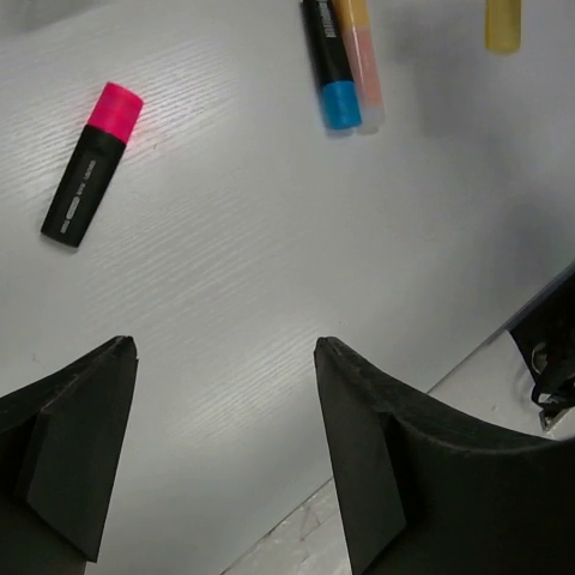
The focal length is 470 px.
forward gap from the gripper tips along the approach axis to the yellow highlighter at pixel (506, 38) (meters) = 0.284
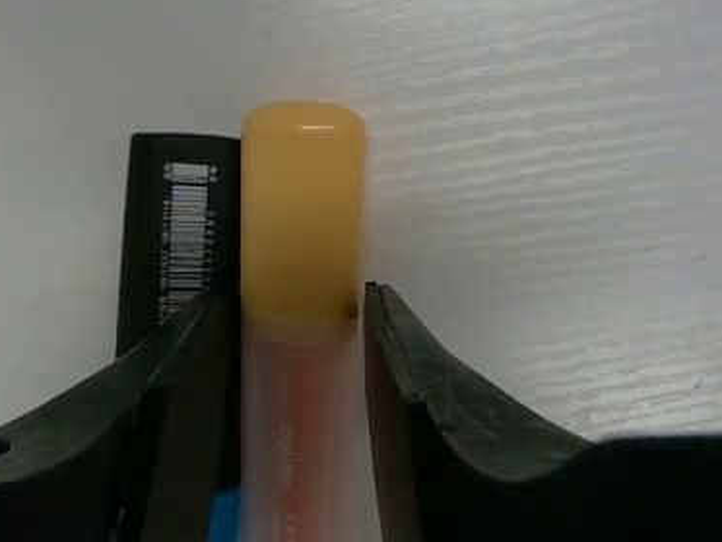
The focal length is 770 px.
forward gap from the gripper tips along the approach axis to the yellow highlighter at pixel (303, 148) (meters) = 0.018
